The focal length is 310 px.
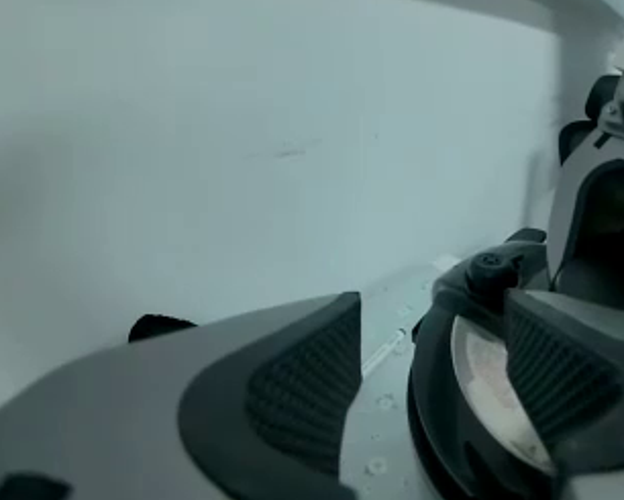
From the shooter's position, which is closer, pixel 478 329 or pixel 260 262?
pixel 478 329

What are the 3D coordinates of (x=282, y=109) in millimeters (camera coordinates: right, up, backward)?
(-58, 218, -476)

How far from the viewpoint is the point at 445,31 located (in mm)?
523

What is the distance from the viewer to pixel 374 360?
0.489 m

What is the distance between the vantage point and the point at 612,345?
5.4 cm

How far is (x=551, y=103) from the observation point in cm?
81.2

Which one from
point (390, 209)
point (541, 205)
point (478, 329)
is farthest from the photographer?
point (541, 205)

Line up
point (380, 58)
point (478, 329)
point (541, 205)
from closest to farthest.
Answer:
point (478, 329)
point (380, 58)
point (541, 205)

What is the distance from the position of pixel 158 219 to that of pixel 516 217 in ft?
3.395

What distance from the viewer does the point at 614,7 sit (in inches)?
23.12

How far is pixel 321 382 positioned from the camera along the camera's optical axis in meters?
0.092

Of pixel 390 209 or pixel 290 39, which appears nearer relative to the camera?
pixel 290 39

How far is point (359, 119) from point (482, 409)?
51.2cm

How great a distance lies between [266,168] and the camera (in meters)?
0.506

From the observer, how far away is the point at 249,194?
51.4cm

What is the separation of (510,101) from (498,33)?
218 mm

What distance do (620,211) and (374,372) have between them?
404mm

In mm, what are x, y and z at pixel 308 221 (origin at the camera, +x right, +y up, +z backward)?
(-6, 50, -576)

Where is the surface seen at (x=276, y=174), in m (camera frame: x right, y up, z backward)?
(-0.062, 0.120, -0.517)

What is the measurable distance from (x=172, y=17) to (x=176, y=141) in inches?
6.75

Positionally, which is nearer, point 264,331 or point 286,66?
point 264,331

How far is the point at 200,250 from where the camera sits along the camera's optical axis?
0.516m

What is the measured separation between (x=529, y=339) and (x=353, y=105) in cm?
52.6
